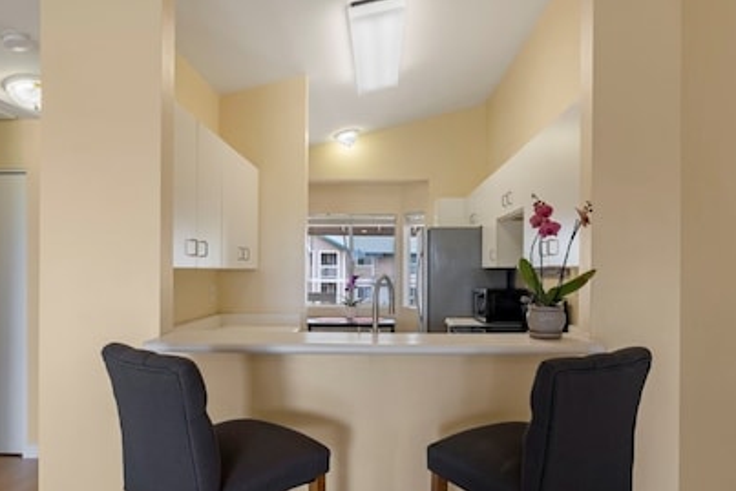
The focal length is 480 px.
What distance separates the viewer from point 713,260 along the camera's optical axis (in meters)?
1.62

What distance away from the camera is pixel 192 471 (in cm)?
123

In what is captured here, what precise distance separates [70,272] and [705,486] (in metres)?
2.45

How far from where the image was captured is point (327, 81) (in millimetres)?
3670

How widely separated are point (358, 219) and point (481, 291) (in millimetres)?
2324

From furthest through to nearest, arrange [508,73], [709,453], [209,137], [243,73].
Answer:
1. [508,73]
2. [243,73]
3. [209,137]
4. [709,453]

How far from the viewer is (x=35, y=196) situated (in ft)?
11.3

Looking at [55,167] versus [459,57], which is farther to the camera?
[459,57]

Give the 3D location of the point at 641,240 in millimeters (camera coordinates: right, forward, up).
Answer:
(1048, 1807, 17)

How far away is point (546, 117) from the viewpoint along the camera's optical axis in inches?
123

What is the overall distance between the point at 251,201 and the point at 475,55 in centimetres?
201

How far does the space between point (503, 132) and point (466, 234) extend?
1017 millimetres

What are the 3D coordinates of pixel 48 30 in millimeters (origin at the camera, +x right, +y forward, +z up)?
(-1212, 1924, 814)

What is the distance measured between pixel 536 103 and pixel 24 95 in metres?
3.13

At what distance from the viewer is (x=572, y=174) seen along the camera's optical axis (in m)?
2.07

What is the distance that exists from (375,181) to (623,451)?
4.32 meters

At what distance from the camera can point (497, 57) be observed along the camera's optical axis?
3.82 metres

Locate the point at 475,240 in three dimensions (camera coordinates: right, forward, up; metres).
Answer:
(0.94, 4.13, 0.04)

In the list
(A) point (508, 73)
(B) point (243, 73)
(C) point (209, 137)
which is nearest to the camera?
(C) point (209, 137)

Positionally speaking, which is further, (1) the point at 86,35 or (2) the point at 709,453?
(1) the point at 86,35

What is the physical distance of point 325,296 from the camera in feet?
20.1

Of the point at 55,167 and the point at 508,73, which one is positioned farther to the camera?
the point at 508,73

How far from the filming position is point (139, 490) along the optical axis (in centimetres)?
140
